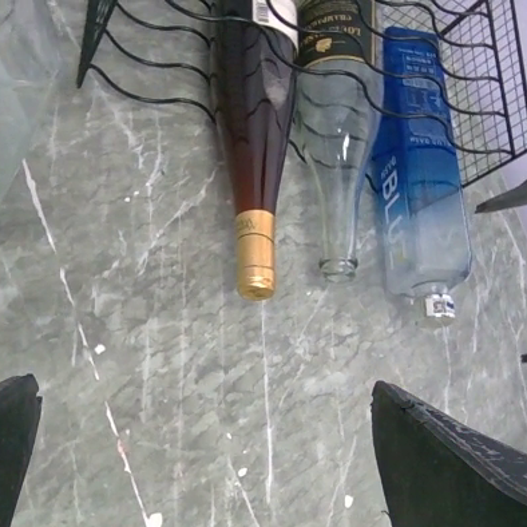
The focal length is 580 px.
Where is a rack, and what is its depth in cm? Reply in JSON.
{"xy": [127, 36], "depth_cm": 48.8}
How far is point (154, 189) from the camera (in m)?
0.46
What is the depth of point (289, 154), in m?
0.55
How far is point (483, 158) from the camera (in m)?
0.55
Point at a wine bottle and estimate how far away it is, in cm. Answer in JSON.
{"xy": [336, 117], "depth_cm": 49.8}
